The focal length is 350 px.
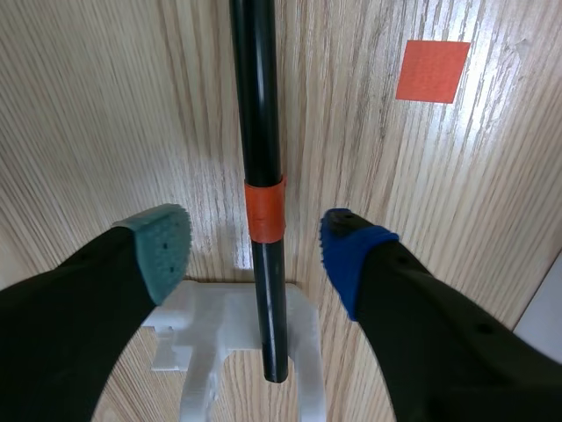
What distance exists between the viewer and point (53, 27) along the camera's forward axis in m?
0.10

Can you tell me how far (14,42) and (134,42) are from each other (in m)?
0.04

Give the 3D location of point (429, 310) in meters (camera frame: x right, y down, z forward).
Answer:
(0.031, 0.022, 0.075)

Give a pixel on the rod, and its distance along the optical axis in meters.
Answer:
(255, 106), 0.097 meters

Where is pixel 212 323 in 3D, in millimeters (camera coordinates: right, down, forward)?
(-34, 52, 157)

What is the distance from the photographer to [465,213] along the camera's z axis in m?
0.14

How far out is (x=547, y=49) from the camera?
0.11 metres

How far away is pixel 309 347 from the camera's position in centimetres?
15.0

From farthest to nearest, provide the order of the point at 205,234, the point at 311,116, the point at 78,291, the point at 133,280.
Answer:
the point at 205,234 > the point at 311,116 > the point at 133,280 > the point at 78,291

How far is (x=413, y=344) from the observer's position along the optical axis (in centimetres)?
8.1

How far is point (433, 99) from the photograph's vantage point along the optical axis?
4.60 inches

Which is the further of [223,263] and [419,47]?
[223,263]

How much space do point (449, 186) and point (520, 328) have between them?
99mm

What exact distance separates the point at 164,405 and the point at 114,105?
22.6 centimetres

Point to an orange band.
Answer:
(264, 212)

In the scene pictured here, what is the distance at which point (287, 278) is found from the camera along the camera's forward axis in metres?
0.17

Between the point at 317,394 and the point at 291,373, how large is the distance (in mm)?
90

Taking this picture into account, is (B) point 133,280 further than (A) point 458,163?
No

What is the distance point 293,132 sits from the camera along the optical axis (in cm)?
12.5
